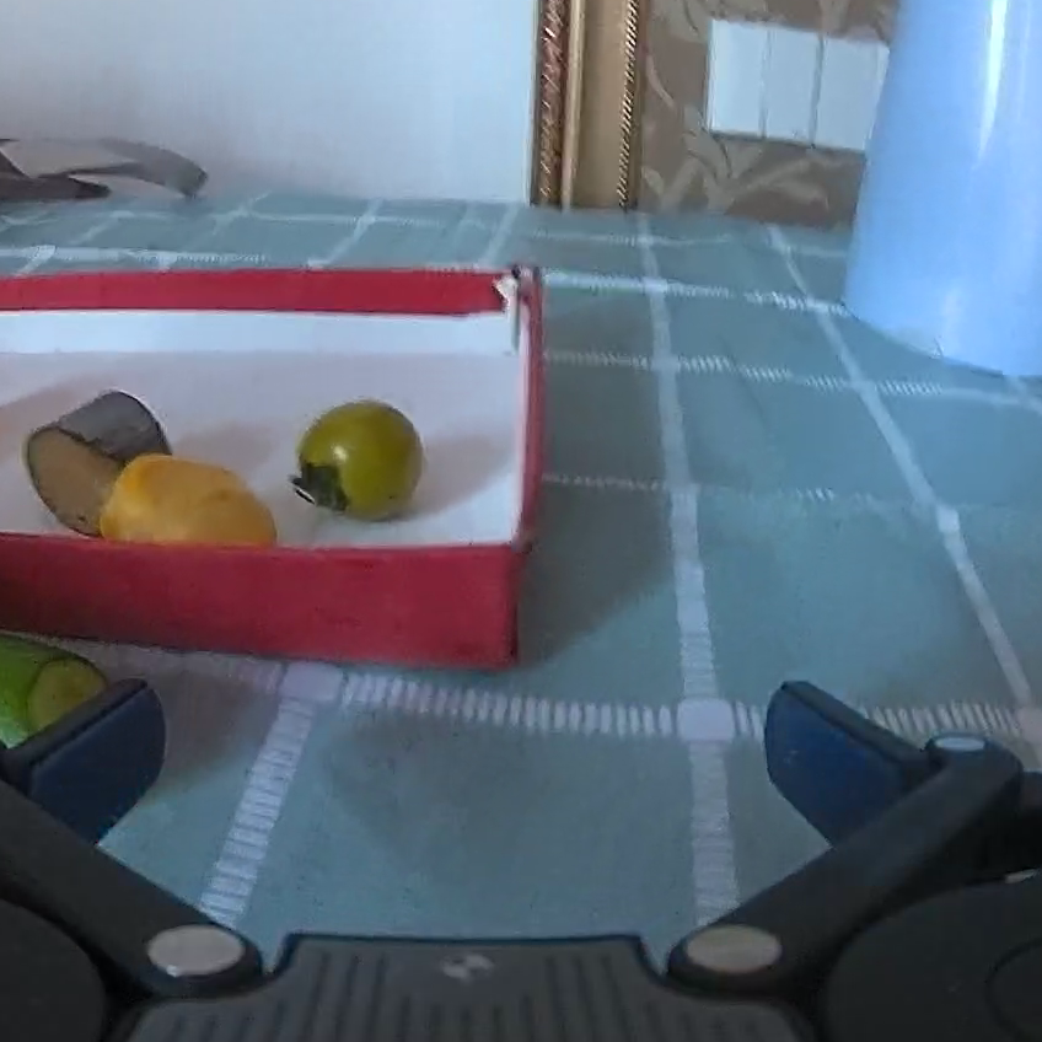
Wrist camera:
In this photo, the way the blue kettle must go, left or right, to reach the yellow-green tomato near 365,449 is left.
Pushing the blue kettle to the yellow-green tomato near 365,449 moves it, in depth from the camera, closer
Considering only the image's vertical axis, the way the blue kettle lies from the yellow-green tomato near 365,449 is up.
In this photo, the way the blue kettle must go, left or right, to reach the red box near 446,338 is left.
